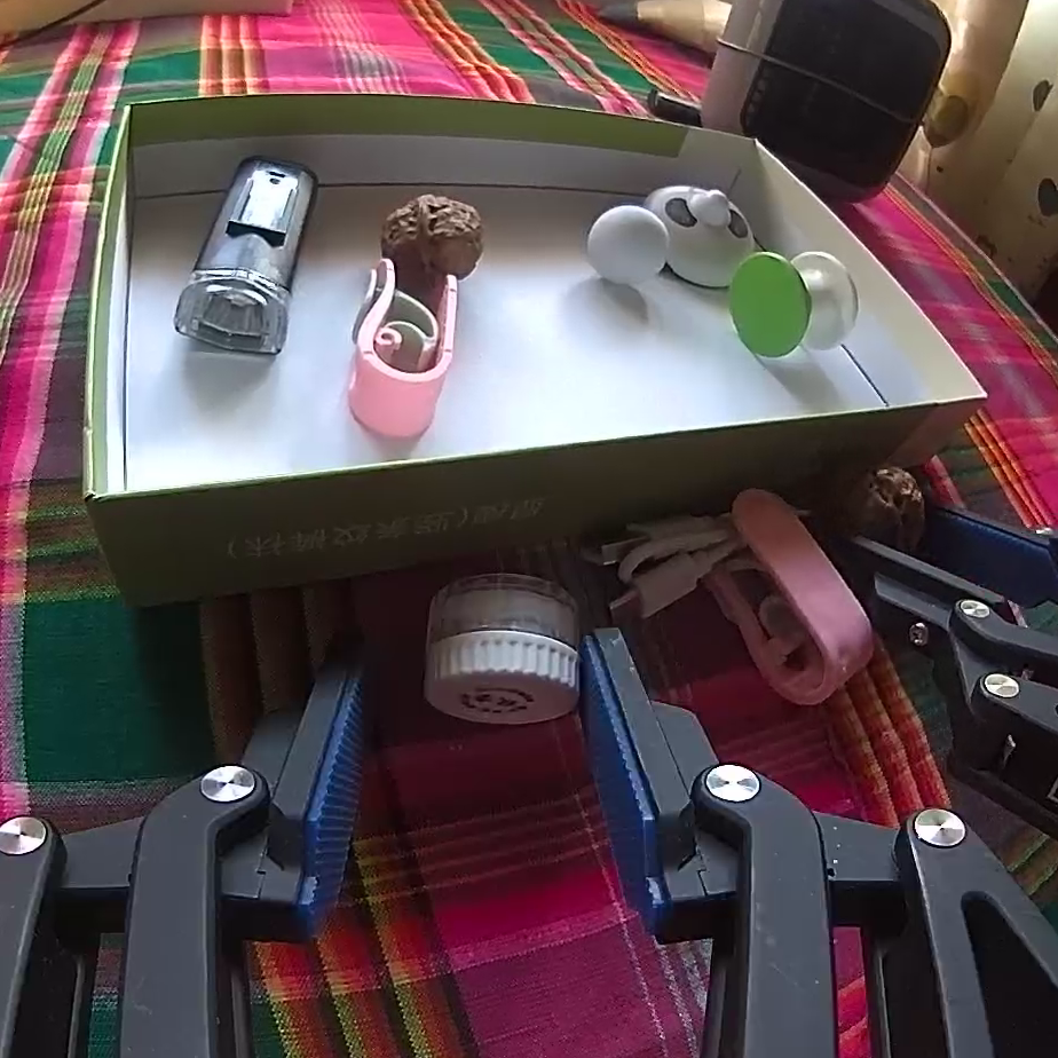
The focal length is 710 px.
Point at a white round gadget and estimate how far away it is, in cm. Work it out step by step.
Location: (500, 633)
Edges: (427, 649), (575, 649)
Span in pixels = 575 − 427 = 148 px
Physical span ≈ 2.4 cm
Depth = focal length × physical span ÷ span in pixels = 710 × 2.4 ÷ 148 = 11.5 cm
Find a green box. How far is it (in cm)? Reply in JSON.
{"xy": [595, 407], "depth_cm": 18.2}
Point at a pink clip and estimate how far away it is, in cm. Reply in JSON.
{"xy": [805, 660], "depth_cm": 13.7}
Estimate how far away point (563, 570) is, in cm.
14.9
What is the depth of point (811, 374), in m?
0.216
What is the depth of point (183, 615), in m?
0.125
